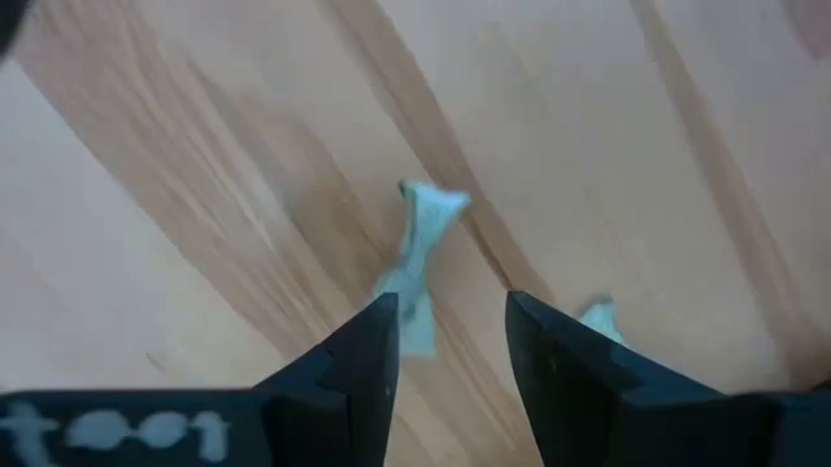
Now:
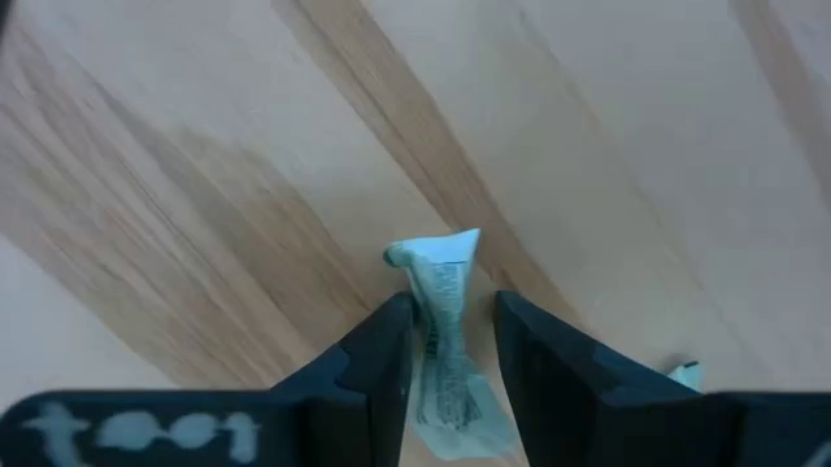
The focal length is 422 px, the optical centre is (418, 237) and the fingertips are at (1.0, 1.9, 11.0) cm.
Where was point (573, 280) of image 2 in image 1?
[526, 234]
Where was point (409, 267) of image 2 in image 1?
[412, 200]
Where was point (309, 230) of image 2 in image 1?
[335, 177]
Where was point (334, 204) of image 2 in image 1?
[355, 158]
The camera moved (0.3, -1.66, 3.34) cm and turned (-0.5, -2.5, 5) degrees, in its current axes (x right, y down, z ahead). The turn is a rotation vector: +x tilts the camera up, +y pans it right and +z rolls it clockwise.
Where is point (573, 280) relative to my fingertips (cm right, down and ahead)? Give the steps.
Match in image 1: (526, 234)
Lens distortion: small
Without the rotation = (526, 234) rotated by (0.5, 2.5, -5) degrees = (545, 220)
Shift in y = 220 - 280 = -60 px
Pixels from centre = 220 - 237 = -17 px
Depth = (focal length × move down - pixels from centre × move ahead) / shift = (422 × (-1.66) - (-17) × 3.34) / (-60) = (-700.52 - (-56.78)) / (-60) = -643.74 / (-60) = 10.7 cm
Right of the camera = (x - centre x) × depth / focal length = (573 - 418) × 10.7 / 422 = 3.9 cm
Down from the camera = (y - centre y) × depth / focal length = (280 - 237) × 10.7 / 422 = 1.1 cm
Offset = (right, down, depth) - fingertips = (3.9, 1.1, 10.7) - (1.0, 1.9, 11.0) = (2.9, -0.8, -0.3) cm
Is that point where the fingertips would close? maybe
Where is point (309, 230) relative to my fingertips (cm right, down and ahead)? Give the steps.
Match in image 1: (335, 177)
Lens distortion: small
Without the rotation = (335, 177) rotated by (0.5, 2.5, -5) degrees = (349, 180)
Shift in y = 180 - 230 = -50 px
Pixels from centre = 180 - 237 = -57 px
Depth = (focal length × move down - pixels from centre × move ahead) / shift = (422 × (-1.66) - (-57) × 3.34) / (-50) = (-700.52 - (-190.38)) / (-50) = -510.14 / (-50) = 10.2 cm
Right of the camera = (x - centre x) × depth / focal length = (309 - 418) × 10.2 / 422 = -2.6 cm
Down from the camera = (y - centre y) × depth / focal length = (230 - 237) × 10.2 / 422 = -0.2 cm
Offset = (right, down, depth) - fingertips = (-2.6, -0.2, 10.2) - (1.0, 1.9, 11.0) = (-3.6, -2.1, -0.8) cm
Is that point where the fingertips would close? no
